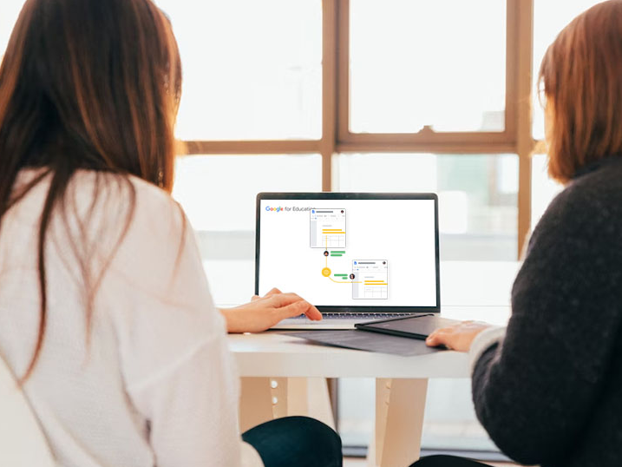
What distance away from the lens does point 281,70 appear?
8.81ft

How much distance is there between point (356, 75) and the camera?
2.65 metres

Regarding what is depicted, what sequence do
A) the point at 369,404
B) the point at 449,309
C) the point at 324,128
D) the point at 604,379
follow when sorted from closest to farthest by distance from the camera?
the point at 604,379, the point at 449,309, the point at 324,128, the point at 369,404

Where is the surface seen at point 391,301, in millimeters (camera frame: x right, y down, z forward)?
(178, 150, 1654)

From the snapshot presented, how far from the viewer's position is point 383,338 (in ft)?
4.26

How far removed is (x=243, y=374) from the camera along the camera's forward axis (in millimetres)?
1211

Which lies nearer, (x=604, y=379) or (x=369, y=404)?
(x=604, y=379)

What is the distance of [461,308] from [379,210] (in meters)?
0.34

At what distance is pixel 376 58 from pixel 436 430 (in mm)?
1380

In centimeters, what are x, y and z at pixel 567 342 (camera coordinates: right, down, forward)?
(27, 12, 80)

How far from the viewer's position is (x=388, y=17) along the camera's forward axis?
265 centimetres

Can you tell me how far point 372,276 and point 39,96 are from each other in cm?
92

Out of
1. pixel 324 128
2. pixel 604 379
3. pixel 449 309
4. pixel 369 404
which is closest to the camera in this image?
pixel 604 379

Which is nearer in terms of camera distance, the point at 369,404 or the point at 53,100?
the point at 53,100

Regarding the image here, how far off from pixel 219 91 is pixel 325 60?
412mm

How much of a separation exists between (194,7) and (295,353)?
184 cm

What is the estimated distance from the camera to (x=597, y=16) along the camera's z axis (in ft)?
3.17

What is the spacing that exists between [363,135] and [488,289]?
27.2 inches

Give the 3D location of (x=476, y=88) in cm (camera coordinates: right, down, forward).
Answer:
(58, -51, 264)

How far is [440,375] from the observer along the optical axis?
116cm

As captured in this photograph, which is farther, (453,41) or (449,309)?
(453,41)

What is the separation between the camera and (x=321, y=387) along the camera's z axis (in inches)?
80.3

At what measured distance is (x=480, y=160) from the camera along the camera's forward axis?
2684 millimetres
